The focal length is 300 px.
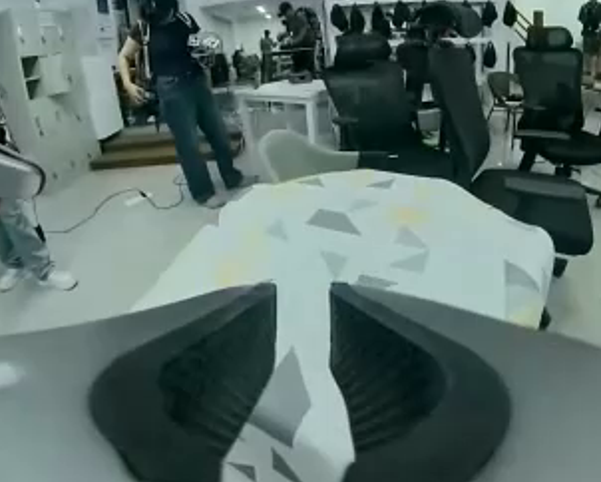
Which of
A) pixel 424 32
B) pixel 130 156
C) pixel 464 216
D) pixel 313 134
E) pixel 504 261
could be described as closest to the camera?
pixel 504 261

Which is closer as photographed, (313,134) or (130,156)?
(313,134)

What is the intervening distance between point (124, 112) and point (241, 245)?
13.900 feet

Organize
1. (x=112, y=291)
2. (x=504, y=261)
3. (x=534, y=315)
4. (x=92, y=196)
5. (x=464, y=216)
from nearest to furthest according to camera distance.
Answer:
1. (x=534, y=315)
2. (x=504, y=261)
3. (x=464, y=216)
4. (x=112, y=291)
5. (x=92, y=196)

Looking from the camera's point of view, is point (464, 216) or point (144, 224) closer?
point (464, 216)

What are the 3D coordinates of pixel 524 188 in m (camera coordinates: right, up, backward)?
(0.651, 0.112, -0.760)

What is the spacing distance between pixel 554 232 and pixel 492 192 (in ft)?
0.993

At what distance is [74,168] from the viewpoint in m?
2.844

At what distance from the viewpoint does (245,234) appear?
593mm

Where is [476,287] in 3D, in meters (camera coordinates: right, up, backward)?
(0.245, -0.077, -0.408)

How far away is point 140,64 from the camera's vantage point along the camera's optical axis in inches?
62.28

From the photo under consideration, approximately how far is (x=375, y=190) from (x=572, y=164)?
1555mm

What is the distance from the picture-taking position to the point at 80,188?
2674 mm

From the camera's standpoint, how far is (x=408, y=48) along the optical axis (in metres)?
2.066

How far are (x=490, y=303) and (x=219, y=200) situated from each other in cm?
209.1

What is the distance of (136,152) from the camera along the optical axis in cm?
315.6

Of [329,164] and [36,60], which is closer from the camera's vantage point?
[329,164]

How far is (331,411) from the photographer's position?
319 millimetres

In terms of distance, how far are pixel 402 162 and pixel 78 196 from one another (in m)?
2.845

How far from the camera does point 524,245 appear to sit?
44.1cm

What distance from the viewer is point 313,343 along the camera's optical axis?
39.0cm

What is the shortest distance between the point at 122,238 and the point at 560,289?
253.0 cm

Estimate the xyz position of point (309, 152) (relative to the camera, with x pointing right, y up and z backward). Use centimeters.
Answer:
(3.3, 32.0, -107.3)
